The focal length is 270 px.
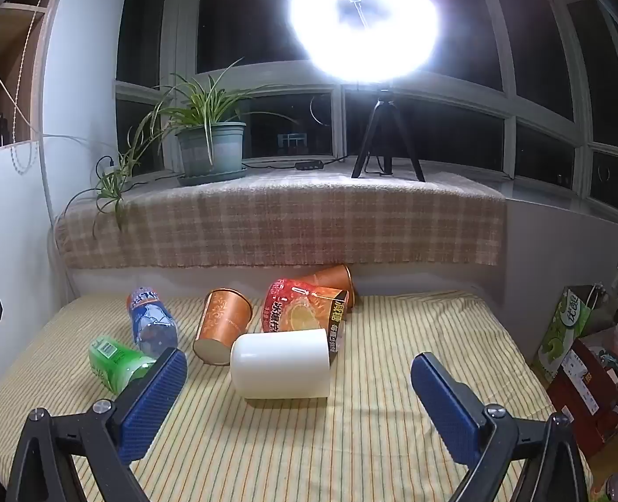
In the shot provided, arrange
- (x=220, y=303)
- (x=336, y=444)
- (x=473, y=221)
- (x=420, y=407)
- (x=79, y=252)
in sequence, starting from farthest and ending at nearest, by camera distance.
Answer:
(x=79, y=252) > (x=473, y=221) > (x=220, y=303) > (x=420, y=407) > (x=336, y=444)

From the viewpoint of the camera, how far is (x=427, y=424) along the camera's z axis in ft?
0.71

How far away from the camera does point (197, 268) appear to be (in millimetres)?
457

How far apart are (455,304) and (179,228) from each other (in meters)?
0.49

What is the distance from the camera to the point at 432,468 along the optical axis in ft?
0.56

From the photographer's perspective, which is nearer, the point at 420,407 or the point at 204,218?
the point at 420,407

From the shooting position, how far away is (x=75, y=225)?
42.4 centimetres

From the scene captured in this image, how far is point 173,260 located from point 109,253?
165mm

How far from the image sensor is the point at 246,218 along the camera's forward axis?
1.382ft

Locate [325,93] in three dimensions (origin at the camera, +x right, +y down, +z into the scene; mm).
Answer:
(78, -681, 1029)

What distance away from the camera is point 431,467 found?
0.17 metres

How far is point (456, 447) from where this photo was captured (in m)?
0.06

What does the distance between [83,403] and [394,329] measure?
45.3cm

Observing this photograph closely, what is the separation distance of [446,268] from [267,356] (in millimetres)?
364

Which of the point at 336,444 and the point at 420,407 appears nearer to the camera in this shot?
the point at 336,444

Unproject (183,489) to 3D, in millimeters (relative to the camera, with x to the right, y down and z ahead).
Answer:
(-111, 211, 151)

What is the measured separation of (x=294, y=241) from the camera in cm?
43.6
